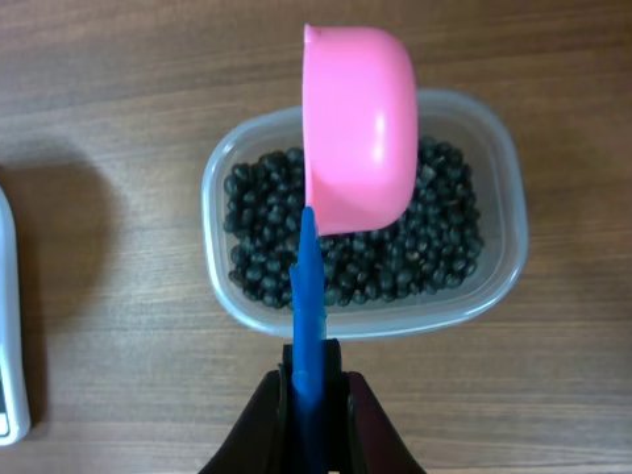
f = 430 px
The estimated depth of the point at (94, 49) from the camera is 0.324 m.
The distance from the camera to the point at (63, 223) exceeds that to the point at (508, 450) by 0.055 m.
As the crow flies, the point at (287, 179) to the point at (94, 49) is 0.209 m.
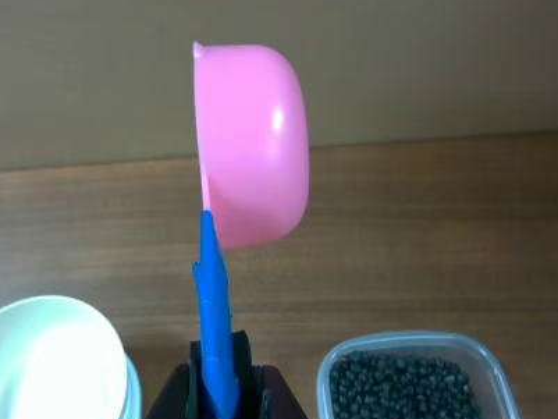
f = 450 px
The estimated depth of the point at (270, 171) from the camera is 0.118 m.
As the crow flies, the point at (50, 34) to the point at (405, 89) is 0.412 m.
